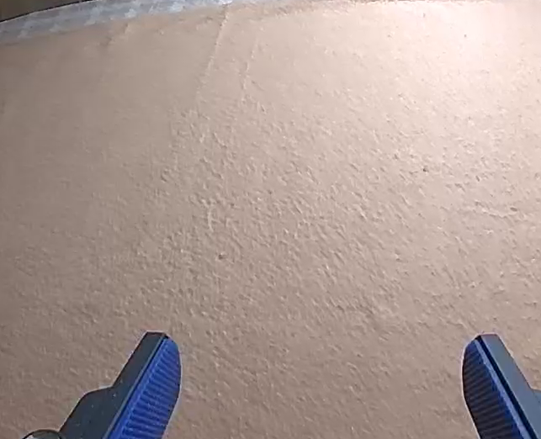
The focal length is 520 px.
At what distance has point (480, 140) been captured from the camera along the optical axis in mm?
294

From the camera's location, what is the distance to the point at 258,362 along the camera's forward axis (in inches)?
9.91

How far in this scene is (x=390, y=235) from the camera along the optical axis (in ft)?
0.898

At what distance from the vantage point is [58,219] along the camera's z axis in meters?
0.333

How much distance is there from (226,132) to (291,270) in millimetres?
114

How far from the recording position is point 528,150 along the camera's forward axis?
0.283m

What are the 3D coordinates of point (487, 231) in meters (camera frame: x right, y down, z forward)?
(0.115, 0.007, 0.261)

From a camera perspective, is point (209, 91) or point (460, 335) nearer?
point (460, 335)

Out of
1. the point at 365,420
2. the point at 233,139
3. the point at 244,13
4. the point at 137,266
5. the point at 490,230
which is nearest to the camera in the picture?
the point at 365,420

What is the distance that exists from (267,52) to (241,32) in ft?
0.130

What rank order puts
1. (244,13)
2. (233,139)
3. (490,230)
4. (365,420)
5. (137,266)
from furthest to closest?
(244,13) > (233,139) > (137,266) > (490,230) > (365,420)

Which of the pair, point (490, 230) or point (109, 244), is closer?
point (490, 230)

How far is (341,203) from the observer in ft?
0.955

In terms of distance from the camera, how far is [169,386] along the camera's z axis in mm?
112

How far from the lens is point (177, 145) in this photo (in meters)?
0.344

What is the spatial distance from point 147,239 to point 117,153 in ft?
0.265

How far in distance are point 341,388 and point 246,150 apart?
16.1 cm

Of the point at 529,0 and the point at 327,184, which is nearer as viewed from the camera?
the point at 327,184

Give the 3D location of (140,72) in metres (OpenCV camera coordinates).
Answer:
(-0.106, -0.116, 0.399)

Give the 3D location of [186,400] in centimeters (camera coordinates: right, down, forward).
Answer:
(-4.3, 9.0, 24.8)

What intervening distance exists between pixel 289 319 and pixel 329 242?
0.048 metres

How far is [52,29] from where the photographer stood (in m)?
0.480

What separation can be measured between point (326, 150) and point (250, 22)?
0.157 meters
